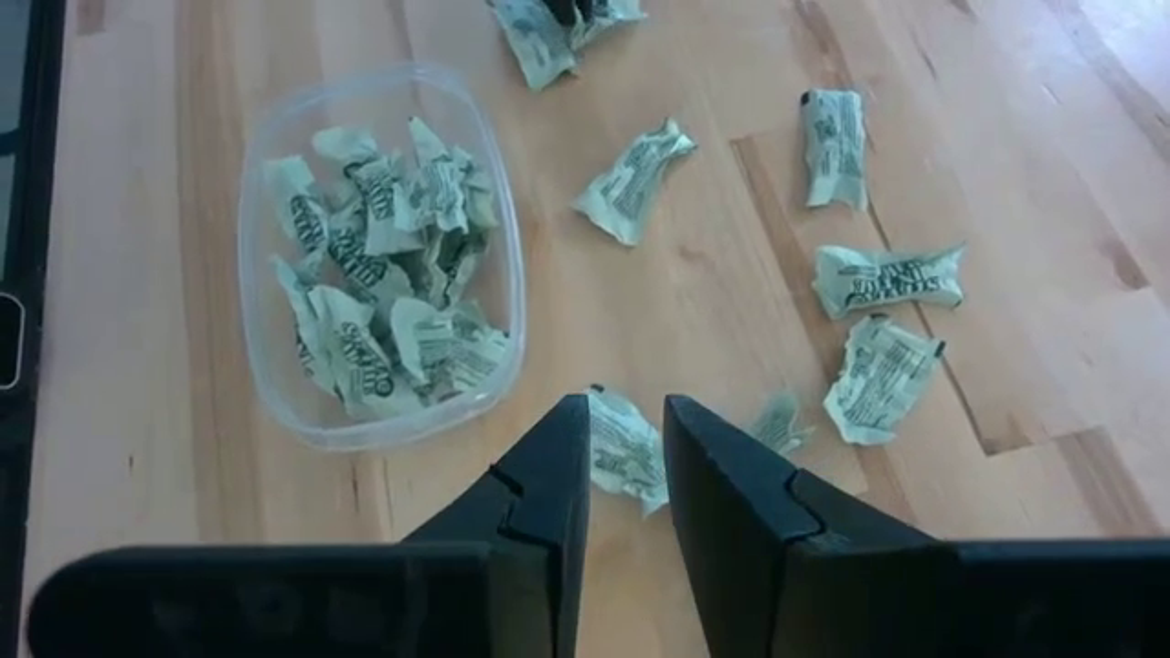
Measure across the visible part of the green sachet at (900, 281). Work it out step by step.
Physical size ≈ 5.2 cm
Edges: (814, 283), (958, 281)
Apparent size = √((958 - 814)² + (283 - 281)²) = 144 px
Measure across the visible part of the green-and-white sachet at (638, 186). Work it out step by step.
Physical size ≈ 5.7 cm
Edges: (601, 228), (685, 133)
Apparent size = √((685 - 601)² + (228 - 133)²) = 127 px
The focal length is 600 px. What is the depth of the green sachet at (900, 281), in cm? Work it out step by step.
Distance from the camera = focal length · physical size / apparent size = 600 · 5.2 / 144 = 21.7 cm
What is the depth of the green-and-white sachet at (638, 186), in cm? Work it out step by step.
Distance from the camera = focal length · physical size / apparent size = 600 · 5.7 / 127 = 26.9 cm
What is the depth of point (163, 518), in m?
0.231
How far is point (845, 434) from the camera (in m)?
0.212
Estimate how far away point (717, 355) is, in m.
0.233
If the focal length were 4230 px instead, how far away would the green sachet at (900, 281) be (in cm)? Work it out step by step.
Distance from the camera = focal length · physical size / apparent size = 4230 · 5.2 / 144 = 152.8 cm
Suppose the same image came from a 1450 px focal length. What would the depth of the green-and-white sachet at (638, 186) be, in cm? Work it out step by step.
Distance from the camera = focal length · physical size / apparent size = 1450 · 5.7 / 127 = 65.1 cm
